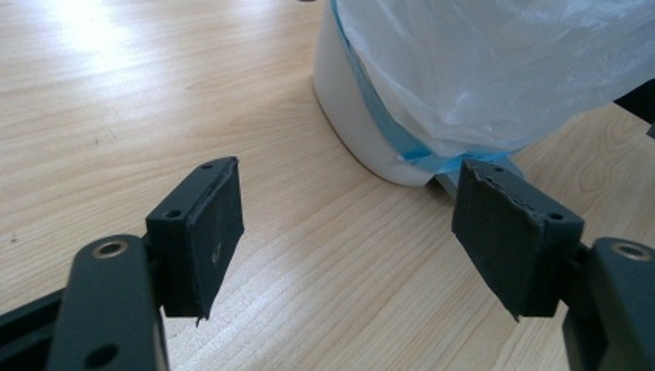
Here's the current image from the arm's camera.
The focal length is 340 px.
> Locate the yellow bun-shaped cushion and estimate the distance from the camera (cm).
not visible
